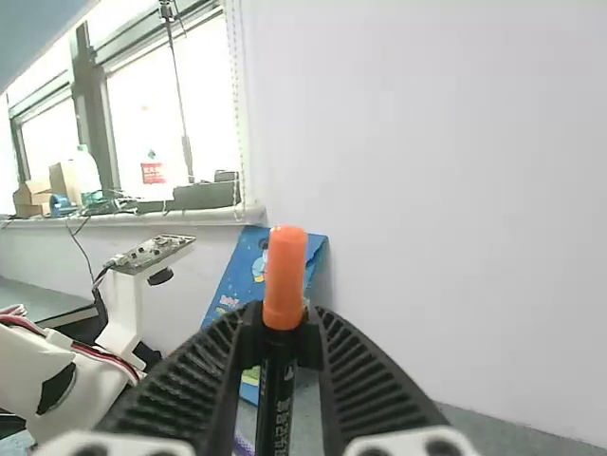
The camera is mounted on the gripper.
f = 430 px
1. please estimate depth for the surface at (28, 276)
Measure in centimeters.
Approx. 182.0 cm
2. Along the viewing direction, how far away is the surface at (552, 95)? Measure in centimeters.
Approx. 44.4 cm
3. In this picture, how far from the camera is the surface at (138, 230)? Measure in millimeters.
Approx. 1091 mm
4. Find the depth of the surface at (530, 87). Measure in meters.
Approx. 0.457 m
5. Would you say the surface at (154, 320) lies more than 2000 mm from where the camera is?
Nope
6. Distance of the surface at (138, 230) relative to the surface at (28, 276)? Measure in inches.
Approx. 42.3 in
